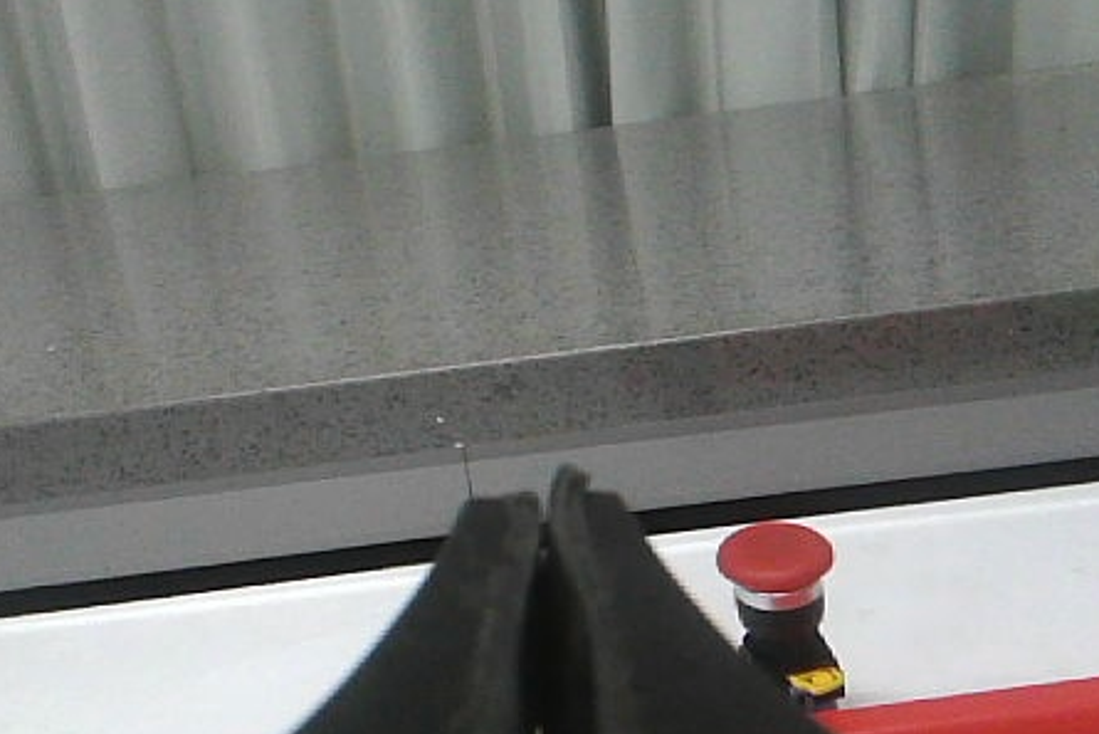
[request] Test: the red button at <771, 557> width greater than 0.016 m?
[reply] yep
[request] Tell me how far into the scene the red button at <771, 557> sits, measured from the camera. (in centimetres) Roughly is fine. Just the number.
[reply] 40
